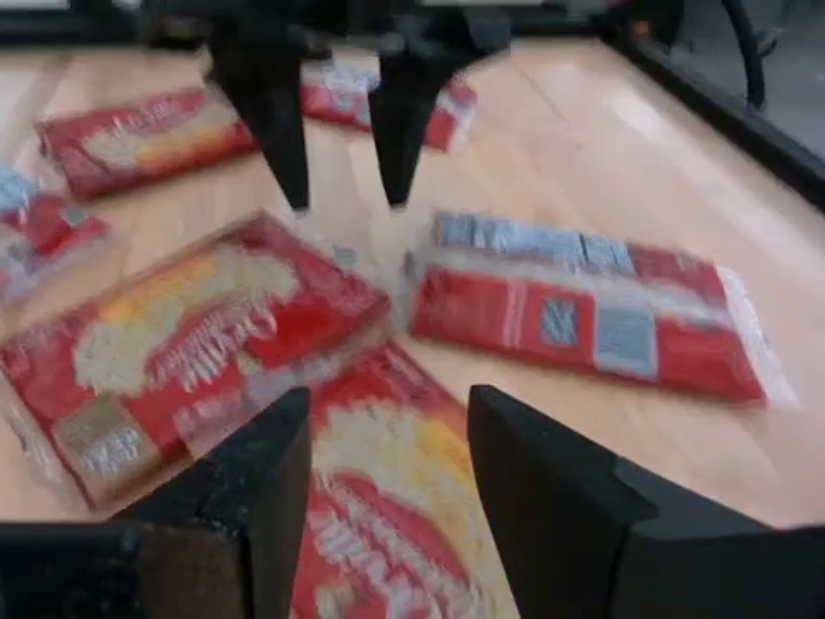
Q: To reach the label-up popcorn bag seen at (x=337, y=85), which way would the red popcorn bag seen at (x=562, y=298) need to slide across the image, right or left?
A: left
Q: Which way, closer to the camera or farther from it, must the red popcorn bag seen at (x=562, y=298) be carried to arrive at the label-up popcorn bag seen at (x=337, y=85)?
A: farther
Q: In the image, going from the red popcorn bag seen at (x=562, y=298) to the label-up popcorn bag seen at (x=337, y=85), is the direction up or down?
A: up
